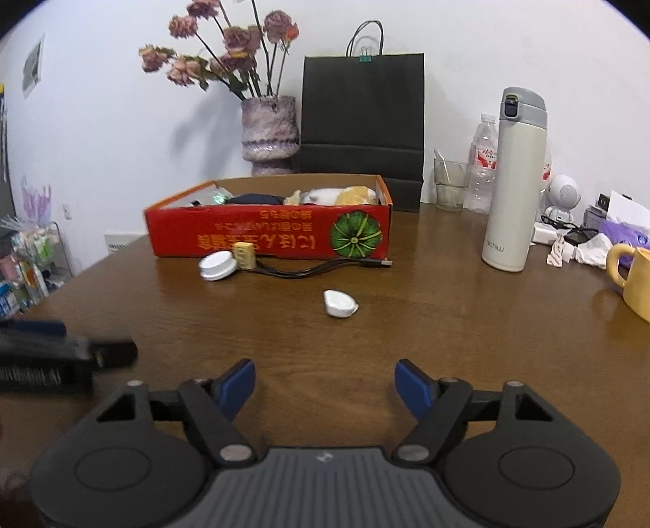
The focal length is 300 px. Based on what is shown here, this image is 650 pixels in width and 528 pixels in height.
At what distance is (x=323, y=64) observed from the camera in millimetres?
479

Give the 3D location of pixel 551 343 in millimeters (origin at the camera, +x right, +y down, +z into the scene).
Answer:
(203, 45, 215)

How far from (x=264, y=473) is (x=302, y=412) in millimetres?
129

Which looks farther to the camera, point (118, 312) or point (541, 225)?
point (541, 225)

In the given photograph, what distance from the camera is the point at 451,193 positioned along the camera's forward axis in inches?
22.32

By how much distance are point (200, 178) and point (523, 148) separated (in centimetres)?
82.6

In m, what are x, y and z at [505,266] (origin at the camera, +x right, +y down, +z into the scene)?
(0.225, -0.033, 0.332)

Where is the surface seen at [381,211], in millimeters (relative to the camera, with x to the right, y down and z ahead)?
(59, -88, 316)

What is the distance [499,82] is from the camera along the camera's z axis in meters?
0.458

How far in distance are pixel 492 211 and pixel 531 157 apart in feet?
0.296

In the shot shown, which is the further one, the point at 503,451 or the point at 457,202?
the point at 457,202

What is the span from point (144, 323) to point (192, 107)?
2.462ft

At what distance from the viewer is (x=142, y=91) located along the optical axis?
27.41 inches

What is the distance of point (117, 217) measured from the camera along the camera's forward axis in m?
0.985

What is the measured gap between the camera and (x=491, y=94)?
48.0 cm

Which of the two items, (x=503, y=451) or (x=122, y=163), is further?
(x=122, y=163)

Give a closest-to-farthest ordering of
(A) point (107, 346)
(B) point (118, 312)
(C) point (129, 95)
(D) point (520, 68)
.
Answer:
(A) point (107, 346) → (B) point (118, 312) → (D) point (520, 68) → (C) point (129, 95)

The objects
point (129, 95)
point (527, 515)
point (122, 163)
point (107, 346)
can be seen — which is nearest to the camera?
point (527, 515)

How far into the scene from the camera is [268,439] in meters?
0.154

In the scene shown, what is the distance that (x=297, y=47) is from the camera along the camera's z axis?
53.9 centimetres

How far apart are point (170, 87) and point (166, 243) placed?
0.688 meters

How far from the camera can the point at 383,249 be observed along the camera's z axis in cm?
34.0

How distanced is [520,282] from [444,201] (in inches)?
12.81
